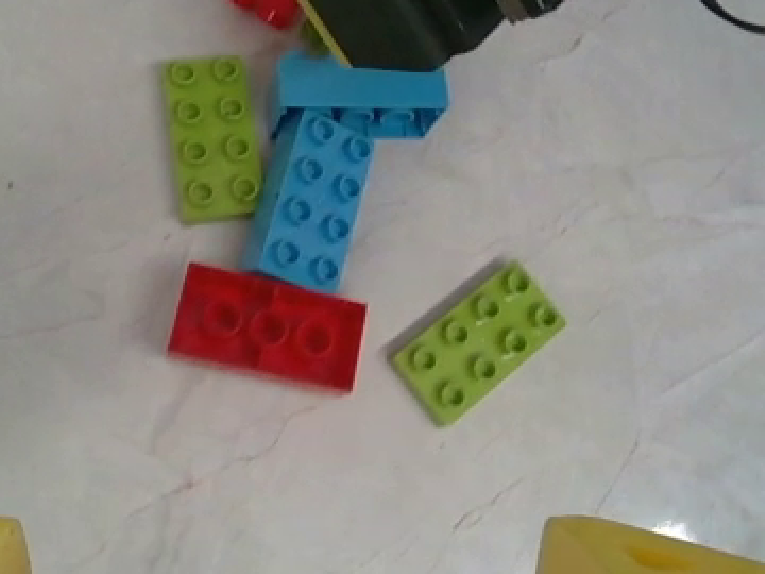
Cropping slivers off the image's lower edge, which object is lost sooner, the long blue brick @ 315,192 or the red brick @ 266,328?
the red brick
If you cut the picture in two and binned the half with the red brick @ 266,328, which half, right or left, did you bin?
left
